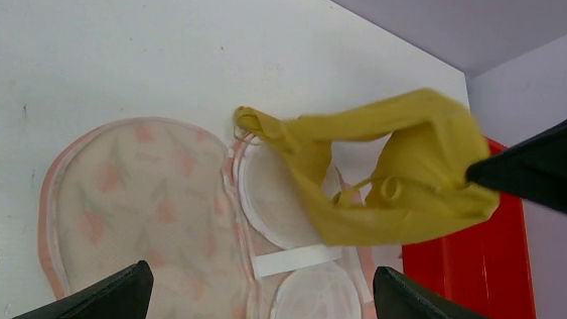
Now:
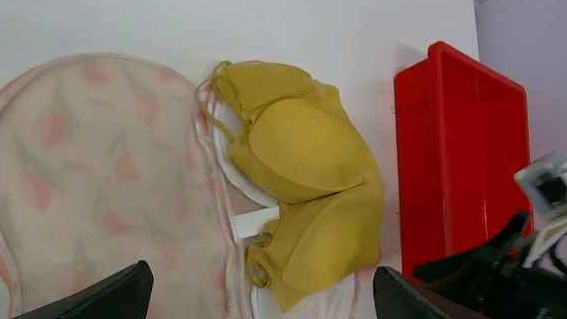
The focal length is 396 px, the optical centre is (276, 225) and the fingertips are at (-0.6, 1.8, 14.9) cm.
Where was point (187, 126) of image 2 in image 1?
[217, 178]
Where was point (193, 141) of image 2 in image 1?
[221, 191]
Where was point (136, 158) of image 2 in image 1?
[174, 204]
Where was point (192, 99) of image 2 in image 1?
[222, 156]
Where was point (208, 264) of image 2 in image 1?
[231, 299]
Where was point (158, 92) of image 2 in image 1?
[194, 149]
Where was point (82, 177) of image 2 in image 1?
[129, 217]
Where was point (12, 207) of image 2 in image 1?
[71, 240]
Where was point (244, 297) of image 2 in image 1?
out of view
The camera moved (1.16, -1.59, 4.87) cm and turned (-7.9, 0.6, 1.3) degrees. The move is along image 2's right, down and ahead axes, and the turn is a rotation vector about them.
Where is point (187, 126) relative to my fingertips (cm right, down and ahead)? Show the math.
Same point in image 1: (217, 178)
Lens distortion: small
With the camera's turn undone = (217, 178) rotated by (7.9, -0.6, -1.3) degrees = (209, 123)
Disparity in x = 209 − 187 = 22 px
Pixels from centre = 209 − 276 = -67 px
Depth = (focal length × move right − pixels from centre × move ahead) ÷ disparity = (396 × 1.16 − (-67) × 4.87) ÷ 22 = (459.36 − (-326.29)) ÷ 22 = 785.65 ÷ 22 = 35.7 cm
Right of the camera = (x − centre x) × depth ÷ focal length = (187 − 276) × 35.7 ÷ 396 = -8.0 cm
Down from the camera = (y − centre y) × depth ÷ focal length = (126 − 225) × 35.7 ÷ 396 = -8.9 cm
Offset = (right, down, depth) − fingertips = (-8.0, -8.9, 35.7) − (-0.6, 1.8, 14.9) = (-7.4, -10.7, 20.8) cm
Between the fingers? no
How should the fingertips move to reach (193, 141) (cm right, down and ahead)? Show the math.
Same point in image 1: (221, 191)
Lens distortion: small
With the camera's turn undone = (221, 191) rotated by (7.9, -0.6, -1.3) degrees = (214, 136)
Disparity in x = 214 − 193 = 21 px
Pixels from centre = 214 − 276 = -62 px
Depth = (focal length × move right − pixels from centre × move ahead) ÷ disparity = (396 × 1.16 − (-62) × 4.87) ÷ 21 = (459.36 − (-301.94)) ÷ 21 = 761.3 ÷ 21 = 36.3 cm
Right of the camera = (x − centre x) × depth ÷ focal length = (193 − 276) × 36.3 ÷ 396 = -7.6 cm
Down from the camera = (y − centre y) × depth ÷ focal length = (141 − 225) × 36.3 ÷ 396 = -7.7 cm
Offset = (right, down, depth) − fingertips = (-7.6, -7.7, 36.3) − (-0.6, 1.8, 14.9) = (-7.0, -9.5, 21.4) cm
Between the fingers? no
